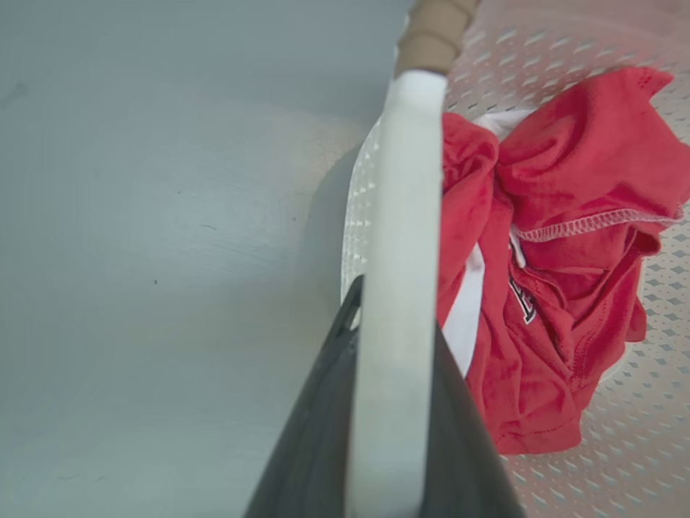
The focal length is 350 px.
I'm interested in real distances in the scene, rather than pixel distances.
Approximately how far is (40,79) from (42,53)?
12 millimetres

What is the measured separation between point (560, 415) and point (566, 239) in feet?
0.317

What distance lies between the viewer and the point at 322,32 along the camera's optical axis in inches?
7.95

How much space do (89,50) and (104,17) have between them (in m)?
0.018

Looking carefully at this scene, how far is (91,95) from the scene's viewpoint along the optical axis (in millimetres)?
186

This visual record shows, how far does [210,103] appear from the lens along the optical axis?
19.6 centimetres

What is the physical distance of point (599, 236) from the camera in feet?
0.522

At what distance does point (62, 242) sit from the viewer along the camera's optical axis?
19.3 cm

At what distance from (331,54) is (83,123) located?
0.134 metres

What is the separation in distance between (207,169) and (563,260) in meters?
0.194

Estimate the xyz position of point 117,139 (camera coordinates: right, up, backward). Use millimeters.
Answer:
(-115, 61, -190)

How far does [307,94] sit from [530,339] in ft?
0.593

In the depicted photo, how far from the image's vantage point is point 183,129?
0.195 metres

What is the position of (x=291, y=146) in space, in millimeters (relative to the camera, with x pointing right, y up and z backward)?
(-29, 64, -206)

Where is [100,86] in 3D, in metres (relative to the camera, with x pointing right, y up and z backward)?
(-0.122, 0.086, -0.187)

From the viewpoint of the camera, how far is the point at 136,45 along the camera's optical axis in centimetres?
18.9

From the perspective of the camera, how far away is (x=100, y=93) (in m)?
0.187

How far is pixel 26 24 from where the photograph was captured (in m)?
0.178
